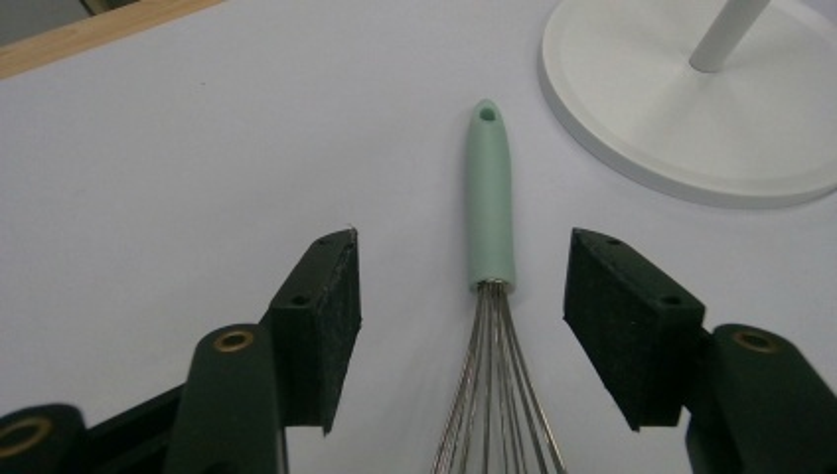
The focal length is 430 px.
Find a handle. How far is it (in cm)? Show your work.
Position in the image: (490, 162)
Opposite edges: (466, 196), (509, 195)
Size in the image = √((509 - 466)² + (196 - 195)²) = 43 px
True size ≈ 2.1 cm
Depth = focal length · true size / size in the image = 430 · 2.1 / 43 = 21.0 cm
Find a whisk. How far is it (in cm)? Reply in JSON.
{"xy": [498, 439], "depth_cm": 17.5}
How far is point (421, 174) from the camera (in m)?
0.245
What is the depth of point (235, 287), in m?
0.214
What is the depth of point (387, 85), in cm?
28.0
